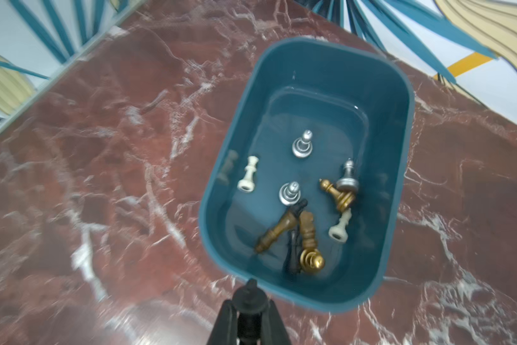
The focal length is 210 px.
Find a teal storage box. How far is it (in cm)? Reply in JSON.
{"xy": [329, 89], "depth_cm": 27.8}
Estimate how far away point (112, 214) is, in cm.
26.7
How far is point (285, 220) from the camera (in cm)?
23.7
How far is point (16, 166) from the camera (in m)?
0.291
